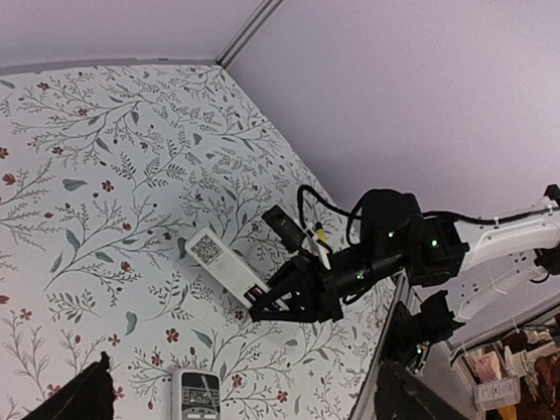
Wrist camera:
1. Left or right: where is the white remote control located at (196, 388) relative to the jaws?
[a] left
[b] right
[a] left
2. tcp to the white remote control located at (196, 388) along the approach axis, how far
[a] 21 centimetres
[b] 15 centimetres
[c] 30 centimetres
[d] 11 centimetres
[b] 15 centimetres
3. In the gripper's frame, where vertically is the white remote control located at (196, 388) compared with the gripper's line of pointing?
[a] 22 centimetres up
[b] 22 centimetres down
[b] 22 centimetres down
